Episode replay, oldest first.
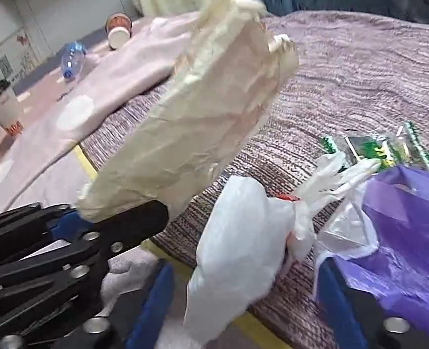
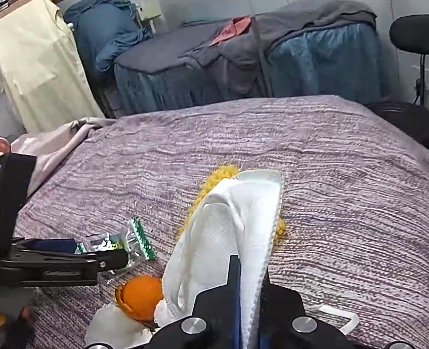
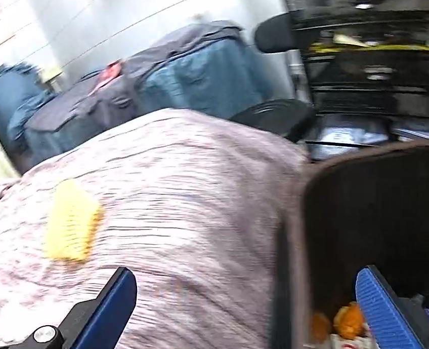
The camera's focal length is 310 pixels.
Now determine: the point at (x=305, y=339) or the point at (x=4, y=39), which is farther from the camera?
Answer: the point at (x=4, y=39)
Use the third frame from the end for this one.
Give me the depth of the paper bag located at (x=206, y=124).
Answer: about 12.8 centimeters
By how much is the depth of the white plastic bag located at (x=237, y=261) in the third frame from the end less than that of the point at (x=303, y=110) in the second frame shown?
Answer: 24.9 centimeters
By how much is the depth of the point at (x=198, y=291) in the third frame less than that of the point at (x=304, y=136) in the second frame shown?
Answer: 10.2 centimeters
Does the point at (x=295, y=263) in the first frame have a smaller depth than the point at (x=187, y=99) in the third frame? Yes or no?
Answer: yes
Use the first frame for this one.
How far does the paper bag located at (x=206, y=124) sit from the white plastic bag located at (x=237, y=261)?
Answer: about 5.6 centimeters
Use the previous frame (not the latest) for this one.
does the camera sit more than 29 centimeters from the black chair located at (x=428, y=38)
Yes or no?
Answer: yes
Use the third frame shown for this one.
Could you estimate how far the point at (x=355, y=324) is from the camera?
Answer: about 41.6 centimeters
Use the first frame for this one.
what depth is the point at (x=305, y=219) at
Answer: about 14.2 centimeters
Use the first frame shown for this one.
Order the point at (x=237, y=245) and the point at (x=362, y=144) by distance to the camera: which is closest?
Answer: the point at (x=237, y=245)
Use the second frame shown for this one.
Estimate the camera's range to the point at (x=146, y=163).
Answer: about 42.3 centimeters
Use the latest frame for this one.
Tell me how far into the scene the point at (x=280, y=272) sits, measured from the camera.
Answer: about 30.8 centimeters
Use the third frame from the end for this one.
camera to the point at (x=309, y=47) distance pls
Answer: about 38.8 centimeters
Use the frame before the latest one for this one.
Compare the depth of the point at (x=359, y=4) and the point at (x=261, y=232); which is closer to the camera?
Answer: the point at (x=261, y=232)
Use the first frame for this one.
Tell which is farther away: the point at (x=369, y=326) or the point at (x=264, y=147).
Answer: the point at (x=264, y=147)
